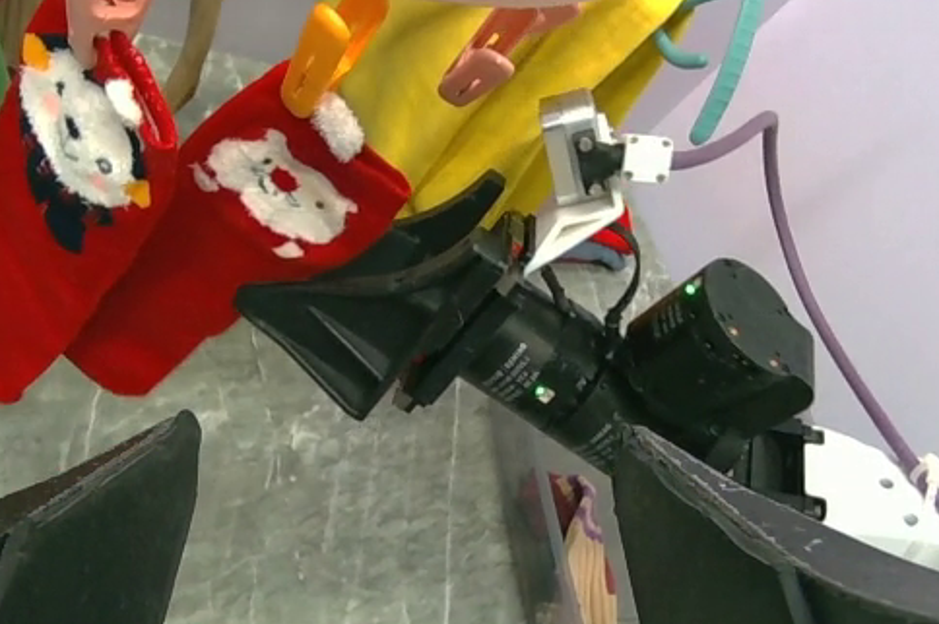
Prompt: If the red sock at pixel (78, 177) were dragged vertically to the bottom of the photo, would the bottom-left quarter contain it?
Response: Yes.

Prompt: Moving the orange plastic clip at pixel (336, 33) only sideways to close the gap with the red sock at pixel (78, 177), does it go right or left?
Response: Left.

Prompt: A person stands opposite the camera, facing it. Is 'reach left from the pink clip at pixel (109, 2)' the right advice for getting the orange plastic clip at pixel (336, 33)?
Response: Yes.

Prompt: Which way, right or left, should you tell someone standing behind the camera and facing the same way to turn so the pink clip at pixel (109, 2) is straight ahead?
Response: Left.

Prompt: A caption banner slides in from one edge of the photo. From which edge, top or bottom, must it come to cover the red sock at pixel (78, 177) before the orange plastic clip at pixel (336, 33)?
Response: Bottom.

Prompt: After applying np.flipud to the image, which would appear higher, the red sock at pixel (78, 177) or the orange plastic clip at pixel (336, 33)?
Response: The red sock.

